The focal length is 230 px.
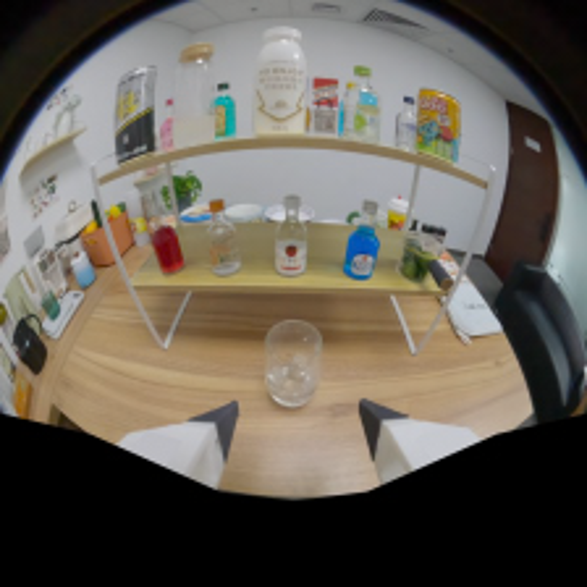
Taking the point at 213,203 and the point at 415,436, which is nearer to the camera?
the point at 415,436

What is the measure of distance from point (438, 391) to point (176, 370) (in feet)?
1.519

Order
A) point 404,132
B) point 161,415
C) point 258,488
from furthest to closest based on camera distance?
point 161,415, point 404,132, point 258,488

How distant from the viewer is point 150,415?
0.276 meters

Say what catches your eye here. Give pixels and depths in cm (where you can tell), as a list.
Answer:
- white wire rack [281,279]
- black chair [551,334]
- red label [292,242]: 25.5 cm
- large white jug [281,77]
- clear bottle [224,245]
- wooden table [158,373]: 34.0 cm

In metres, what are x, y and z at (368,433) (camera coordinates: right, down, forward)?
(0.043, 0.080, 0.109)

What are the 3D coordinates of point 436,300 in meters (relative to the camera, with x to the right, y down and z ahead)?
(0.362, 0.013, 0.502)

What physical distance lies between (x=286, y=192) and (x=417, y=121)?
1.892 meters

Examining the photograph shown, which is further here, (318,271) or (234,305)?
(234,305)

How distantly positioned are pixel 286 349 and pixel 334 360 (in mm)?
115

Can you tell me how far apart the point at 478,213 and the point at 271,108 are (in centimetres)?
284.7

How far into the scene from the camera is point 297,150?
1650 mm

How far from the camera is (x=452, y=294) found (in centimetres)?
27.3

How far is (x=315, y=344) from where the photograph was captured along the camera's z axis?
26.0 centimetres

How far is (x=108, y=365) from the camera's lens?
1.086 feet

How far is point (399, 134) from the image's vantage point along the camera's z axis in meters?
0.244

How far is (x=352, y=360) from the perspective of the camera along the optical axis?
1.240 feet

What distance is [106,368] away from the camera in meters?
0.324
